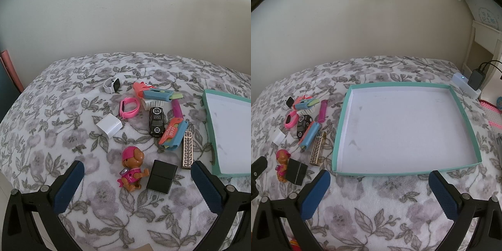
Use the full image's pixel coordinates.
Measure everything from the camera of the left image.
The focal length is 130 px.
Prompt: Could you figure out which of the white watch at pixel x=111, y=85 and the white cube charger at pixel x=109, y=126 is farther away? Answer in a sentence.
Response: From the camera's viewpoint, the farther of the white watch at pixel x=111, y=85 and the white cube charger at pixel x=109, y=126 is the white watch.

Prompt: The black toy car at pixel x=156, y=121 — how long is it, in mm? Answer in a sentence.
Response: The longest measurement of the black toy car at pixel x=156, y=121 is around 67 millimeters.

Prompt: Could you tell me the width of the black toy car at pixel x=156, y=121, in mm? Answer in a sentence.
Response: The black toy car at pixel x=156, y=121 has a width of 33 millimeters.

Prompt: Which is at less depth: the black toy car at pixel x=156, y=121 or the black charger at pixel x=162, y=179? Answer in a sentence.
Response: Of the black charger at pixel x=162, y=179 and the black toy car at pixel x=156, y=121, the one nearer the lens is the black charger.

